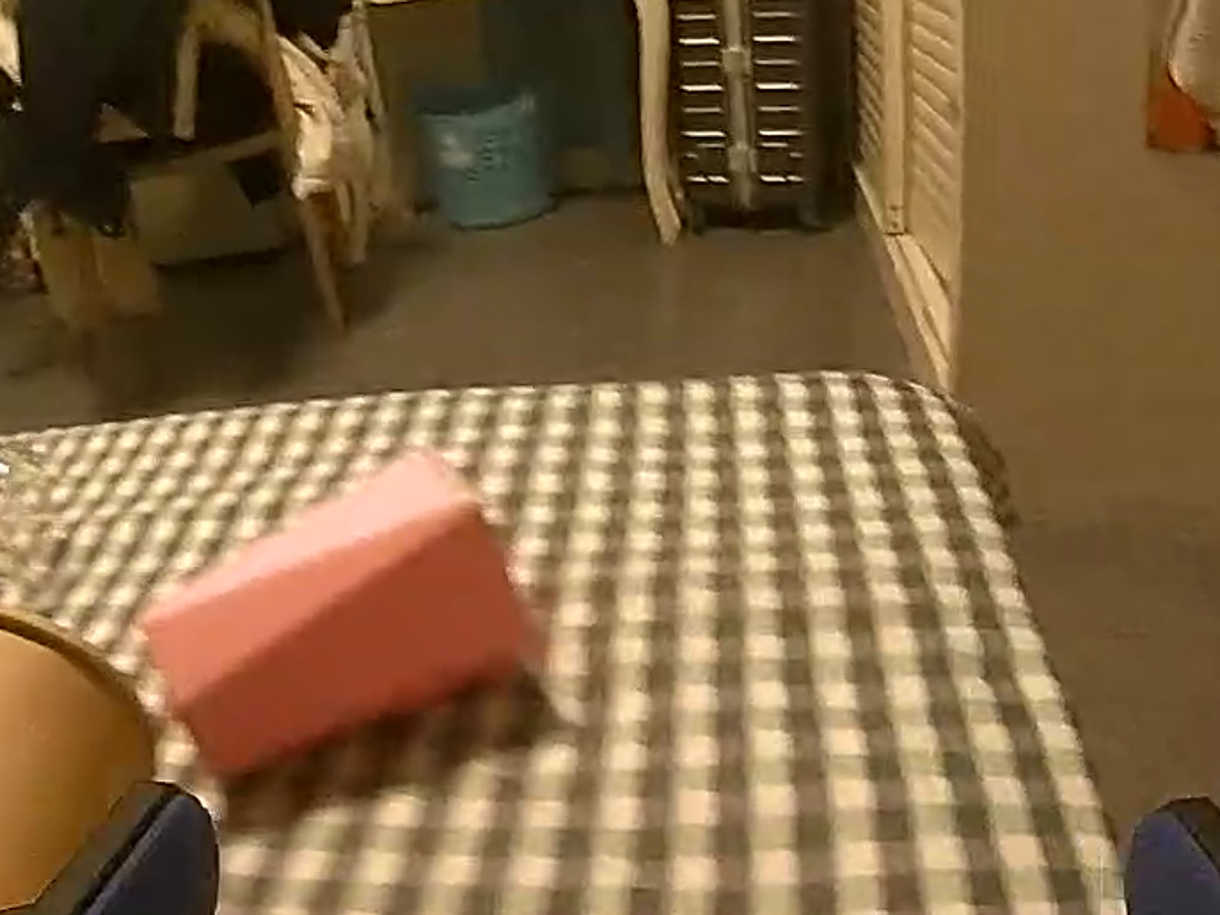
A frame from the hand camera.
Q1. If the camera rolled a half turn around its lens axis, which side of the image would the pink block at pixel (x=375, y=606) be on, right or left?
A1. right

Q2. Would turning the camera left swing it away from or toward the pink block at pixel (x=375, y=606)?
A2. toward

